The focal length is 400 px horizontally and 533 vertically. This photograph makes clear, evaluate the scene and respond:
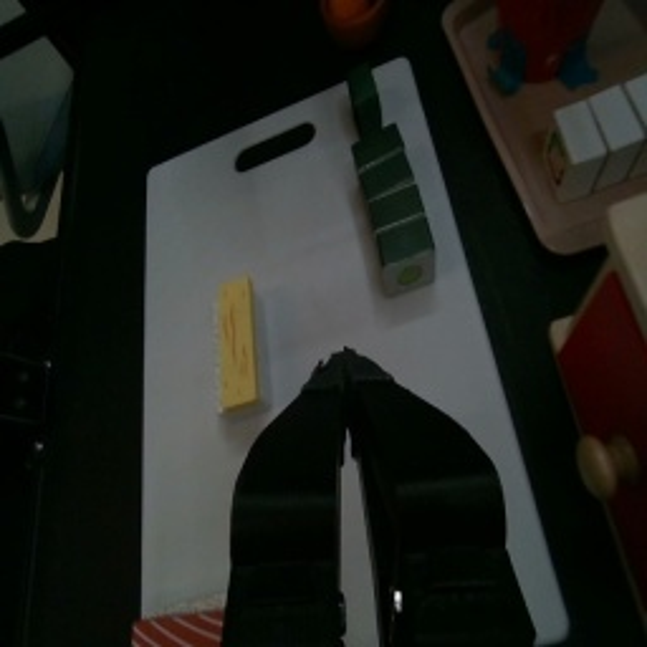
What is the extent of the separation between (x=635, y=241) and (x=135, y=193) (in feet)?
1.416

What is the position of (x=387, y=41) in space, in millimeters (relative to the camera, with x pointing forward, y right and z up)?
(401, 66, 216)

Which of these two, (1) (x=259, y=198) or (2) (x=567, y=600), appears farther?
(1) (x=259, y=198)

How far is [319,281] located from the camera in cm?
32.9

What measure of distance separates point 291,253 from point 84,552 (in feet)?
0.791

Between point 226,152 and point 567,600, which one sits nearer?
point 567,600

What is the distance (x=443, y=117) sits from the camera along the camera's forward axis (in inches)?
13.88

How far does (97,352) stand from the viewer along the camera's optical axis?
36.6cm

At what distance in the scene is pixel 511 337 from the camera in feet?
0.898

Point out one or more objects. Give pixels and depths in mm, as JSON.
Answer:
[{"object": "white mat", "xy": [253, 228], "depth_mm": 365}, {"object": "egg sushi", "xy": [238, 347], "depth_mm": 297}]

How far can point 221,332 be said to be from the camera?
0.307 m

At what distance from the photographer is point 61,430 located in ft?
1.140

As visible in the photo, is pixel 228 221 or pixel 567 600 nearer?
pixel 567 600

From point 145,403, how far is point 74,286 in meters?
0.147

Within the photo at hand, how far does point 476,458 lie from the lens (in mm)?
77

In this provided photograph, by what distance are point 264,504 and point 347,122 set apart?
0.352m

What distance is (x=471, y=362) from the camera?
10.87 inches

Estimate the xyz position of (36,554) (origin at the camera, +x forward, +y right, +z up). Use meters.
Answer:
(0.313, -0.228, -0.138)
